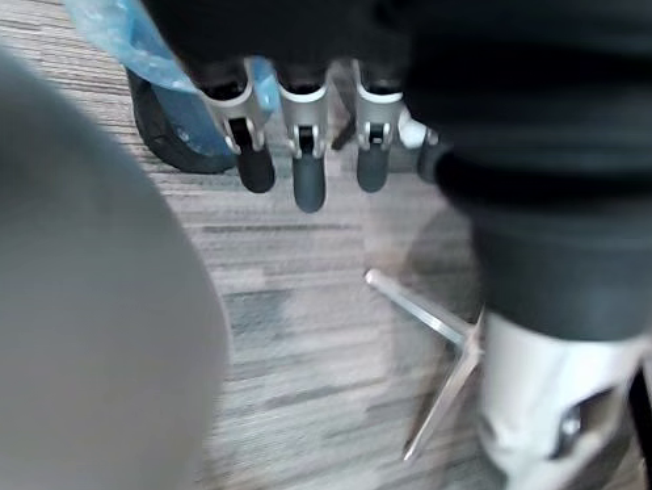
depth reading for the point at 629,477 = 0.850 metres
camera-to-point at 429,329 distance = 0.735 metres
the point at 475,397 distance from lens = 0.741 metres
